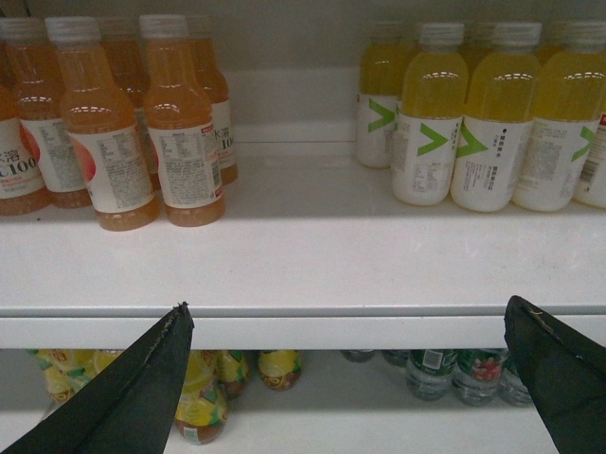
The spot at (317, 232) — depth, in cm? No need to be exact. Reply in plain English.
Roughly 39 cm from the viewpoint.

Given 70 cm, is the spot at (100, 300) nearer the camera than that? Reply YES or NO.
YES

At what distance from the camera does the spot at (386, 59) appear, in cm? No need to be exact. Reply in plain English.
Maybe 46 cm.

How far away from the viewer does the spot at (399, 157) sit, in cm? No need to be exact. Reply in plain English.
Maybe 42 cm.

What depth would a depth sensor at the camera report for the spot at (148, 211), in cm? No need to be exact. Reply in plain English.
Somewhere near 40 cm.

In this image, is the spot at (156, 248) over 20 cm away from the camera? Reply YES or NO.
YES

